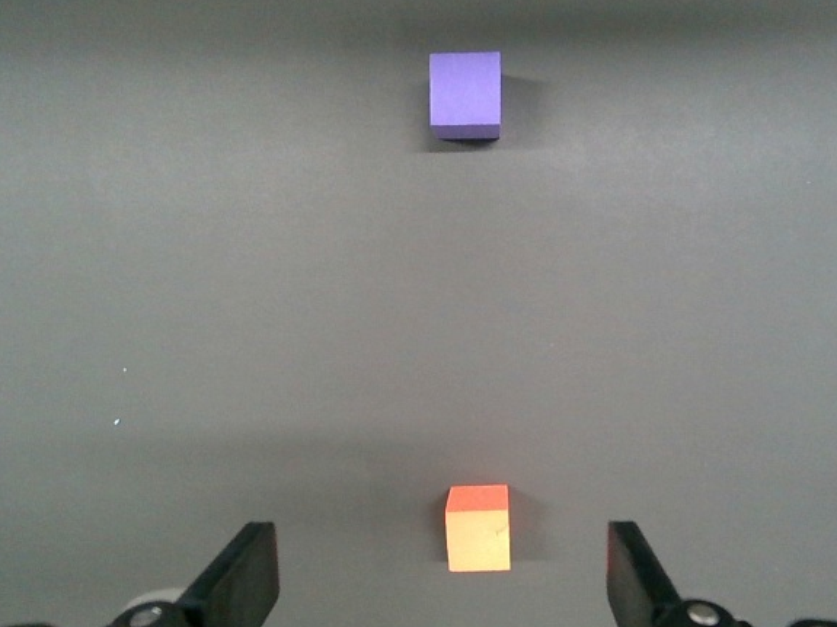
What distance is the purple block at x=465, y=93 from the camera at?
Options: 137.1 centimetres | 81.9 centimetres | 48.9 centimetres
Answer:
48.9 centimetres
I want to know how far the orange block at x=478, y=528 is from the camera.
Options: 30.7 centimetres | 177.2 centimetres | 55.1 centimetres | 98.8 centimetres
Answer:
55.1 centimetres
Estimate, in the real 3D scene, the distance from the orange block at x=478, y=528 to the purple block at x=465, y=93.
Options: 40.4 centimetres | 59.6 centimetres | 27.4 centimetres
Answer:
40.4 centimetres
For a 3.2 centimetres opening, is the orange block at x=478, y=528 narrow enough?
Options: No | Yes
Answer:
No
